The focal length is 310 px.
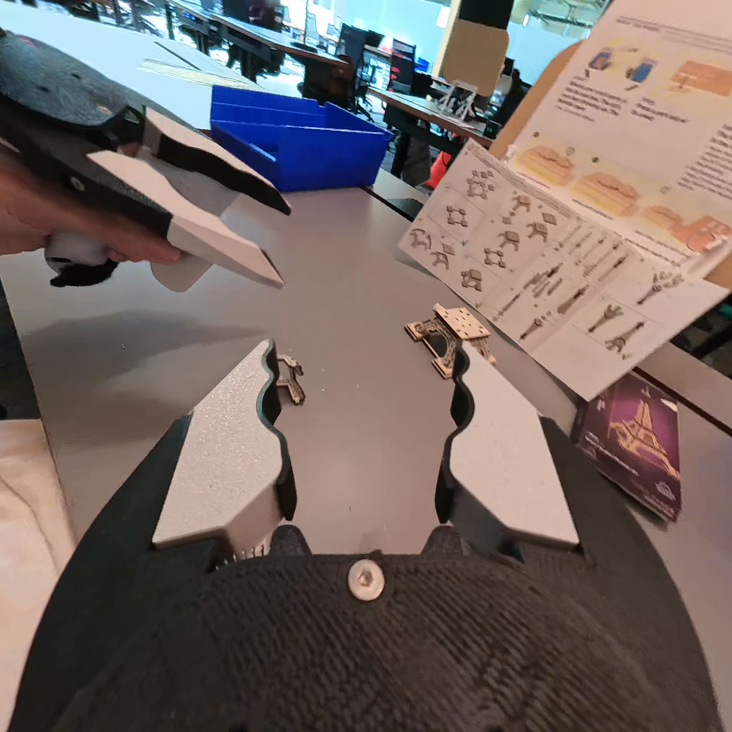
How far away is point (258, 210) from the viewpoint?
0.48 m

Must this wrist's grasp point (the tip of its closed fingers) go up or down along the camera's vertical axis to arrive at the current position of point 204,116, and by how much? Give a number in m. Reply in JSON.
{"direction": "up", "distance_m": 0.525}

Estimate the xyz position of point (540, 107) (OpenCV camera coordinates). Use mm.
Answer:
(235, -349, 415)

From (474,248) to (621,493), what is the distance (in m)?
0.34

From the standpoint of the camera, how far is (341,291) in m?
0.39

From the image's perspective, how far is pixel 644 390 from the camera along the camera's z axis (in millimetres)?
372

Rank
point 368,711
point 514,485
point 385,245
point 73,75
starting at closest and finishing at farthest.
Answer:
point 368,711 < point 514,485 < point 73,75 < point 385,245

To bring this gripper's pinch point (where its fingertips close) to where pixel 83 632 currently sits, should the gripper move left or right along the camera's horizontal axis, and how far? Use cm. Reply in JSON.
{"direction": "left", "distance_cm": 4.3}

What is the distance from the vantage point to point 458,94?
178.6 cm

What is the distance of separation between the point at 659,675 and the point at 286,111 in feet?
2.86

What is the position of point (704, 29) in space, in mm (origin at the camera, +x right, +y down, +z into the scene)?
(369, -368, 335)

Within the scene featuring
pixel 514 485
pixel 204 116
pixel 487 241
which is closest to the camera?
pixel 514 485

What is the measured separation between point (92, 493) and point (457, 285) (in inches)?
17.63

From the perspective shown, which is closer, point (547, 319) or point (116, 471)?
point (116, 471)

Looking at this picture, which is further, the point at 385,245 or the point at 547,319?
the point at 385,245

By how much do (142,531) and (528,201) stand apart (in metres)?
0.50

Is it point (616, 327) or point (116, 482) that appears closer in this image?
point (116, 482)

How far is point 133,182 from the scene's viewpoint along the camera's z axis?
14.7 centimetres

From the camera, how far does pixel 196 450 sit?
0.08 m

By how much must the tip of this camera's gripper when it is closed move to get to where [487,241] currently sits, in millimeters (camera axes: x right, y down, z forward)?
(171, -160, 278)

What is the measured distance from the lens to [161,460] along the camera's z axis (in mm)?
74

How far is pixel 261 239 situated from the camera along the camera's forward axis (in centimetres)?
42.5

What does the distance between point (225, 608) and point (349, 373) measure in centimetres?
25.4

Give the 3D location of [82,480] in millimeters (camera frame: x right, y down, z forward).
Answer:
(-171, 69, 185)

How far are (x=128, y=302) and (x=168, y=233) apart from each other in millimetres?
182

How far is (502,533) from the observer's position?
0.06 m

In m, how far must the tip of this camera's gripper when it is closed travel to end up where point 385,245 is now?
0.40
